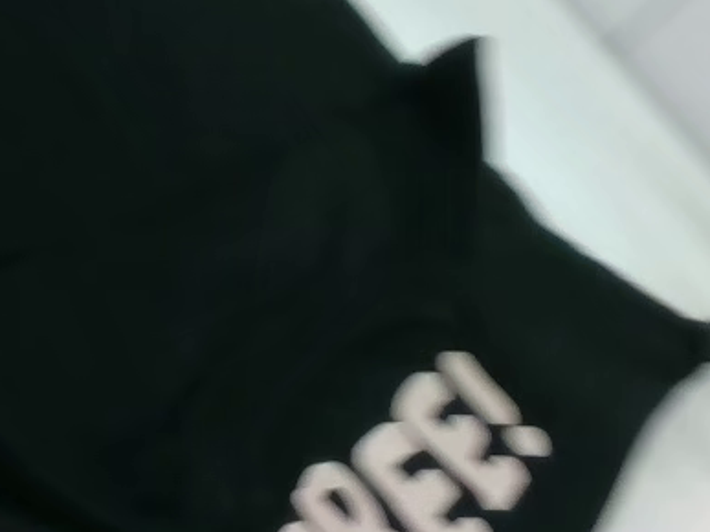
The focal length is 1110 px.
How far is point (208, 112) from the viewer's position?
0.42m

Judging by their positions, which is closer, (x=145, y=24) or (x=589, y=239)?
(x=145, y=24)

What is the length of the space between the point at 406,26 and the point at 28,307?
1.312 feet

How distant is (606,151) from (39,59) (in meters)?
0.47

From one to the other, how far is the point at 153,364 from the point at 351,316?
0.10 metres

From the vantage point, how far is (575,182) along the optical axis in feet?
2.24

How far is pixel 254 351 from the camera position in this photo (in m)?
0.36

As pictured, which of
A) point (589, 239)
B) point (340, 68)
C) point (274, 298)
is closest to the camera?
point (274, 298)

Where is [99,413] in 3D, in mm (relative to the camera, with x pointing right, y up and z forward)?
(-70, -41, 301)

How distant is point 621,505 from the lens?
0.47 metres

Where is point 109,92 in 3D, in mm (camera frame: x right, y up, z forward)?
(-87, 61, 390)

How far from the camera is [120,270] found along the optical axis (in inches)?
13.48

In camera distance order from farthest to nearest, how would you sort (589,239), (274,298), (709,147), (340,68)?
(709,147)
(589,239)
(340,68)
(274,298)

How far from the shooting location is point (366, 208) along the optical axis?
1.451ft

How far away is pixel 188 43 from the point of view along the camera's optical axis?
17.12 inches

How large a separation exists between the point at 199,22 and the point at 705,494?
31.3 centimetres

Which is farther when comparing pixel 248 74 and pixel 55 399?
pixel 248 74

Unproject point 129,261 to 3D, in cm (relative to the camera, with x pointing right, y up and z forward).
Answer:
(-7.1, 0.1, 34.8)

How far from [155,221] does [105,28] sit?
87mm

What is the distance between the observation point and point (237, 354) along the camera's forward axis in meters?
0.35

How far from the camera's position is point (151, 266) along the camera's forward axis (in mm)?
352

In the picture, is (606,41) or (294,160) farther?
(606,41)

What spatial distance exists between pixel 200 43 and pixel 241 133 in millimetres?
45
